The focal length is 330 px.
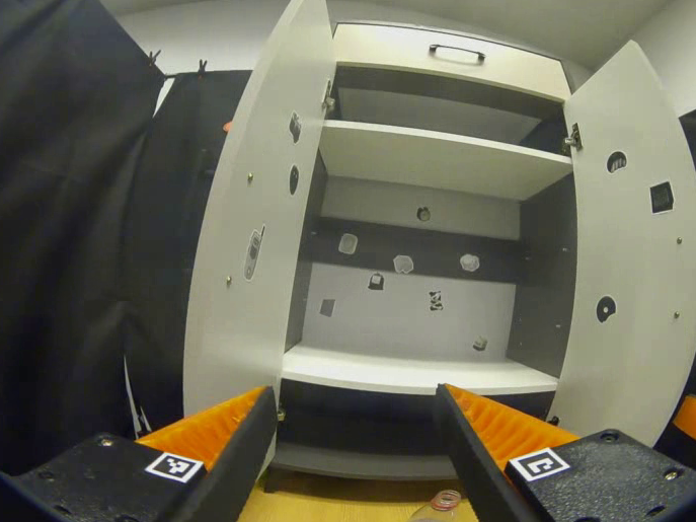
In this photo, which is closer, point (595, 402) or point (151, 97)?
point (595, 402)

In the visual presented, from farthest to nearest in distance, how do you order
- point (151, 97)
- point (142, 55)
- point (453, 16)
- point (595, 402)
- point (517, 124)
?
point (453, 16), point (151, 97), point (142, 55), point (517, 124), point (595, 402)

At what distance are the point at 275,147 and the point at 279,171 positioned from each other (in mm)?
34

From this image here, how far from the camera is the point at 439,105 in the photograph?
601 millimetres

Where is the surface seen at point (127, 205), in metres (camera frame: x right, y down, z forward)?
(-0.704, -0.182, 0.842)

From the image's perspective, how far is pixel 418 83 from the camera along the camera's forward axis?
530 millimetres

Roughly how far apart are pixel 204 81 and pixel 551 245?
1318 mm

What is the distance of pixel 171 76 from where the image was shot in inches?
39.54

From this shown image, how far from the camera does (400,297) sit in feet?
2.419

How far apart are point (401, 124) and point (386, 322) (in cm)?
54.1

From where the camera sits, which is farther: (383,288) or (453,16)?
(453,16)

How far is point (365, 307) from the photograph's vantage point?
74.0 centimetres

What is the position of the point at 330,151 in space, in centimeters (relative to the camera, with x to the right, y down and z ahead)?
(-3.5, -24.2, 59.8)

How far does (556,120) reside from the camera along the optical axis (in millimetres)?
502

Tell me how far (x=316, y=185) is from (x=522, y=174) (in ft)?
1.369

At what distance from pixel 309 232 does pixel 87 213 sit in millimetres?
651

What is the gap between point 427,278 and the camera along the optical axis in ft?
2.412

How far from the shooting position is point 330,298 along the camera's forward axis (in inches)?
29.25

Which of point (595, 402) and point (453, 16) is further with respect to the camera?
point (453, 16)

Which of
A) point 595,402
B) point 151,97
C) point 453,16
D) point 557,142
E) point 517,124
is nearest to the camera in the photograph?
point 595,402

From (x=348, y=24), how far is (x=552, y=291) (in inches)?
29.21

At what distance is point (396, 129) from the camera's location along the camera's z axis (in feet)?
1.604

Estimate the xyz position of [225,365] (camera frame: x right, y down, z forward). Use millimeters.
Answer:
(-107, 106, 258)
